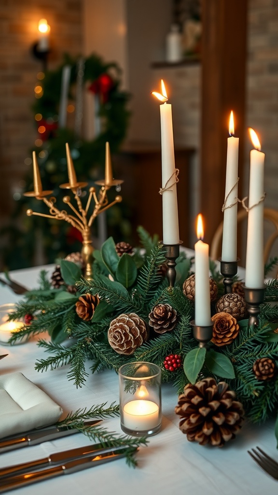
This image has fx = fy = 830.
the twine tied around candle located at <227, 196> depth (from camera): 1178 mm
the glass votive holder located at <140, 398> depth value: 1086 mm
the pine needle sprig located at <103, 431> depth estimate: 1055 mm
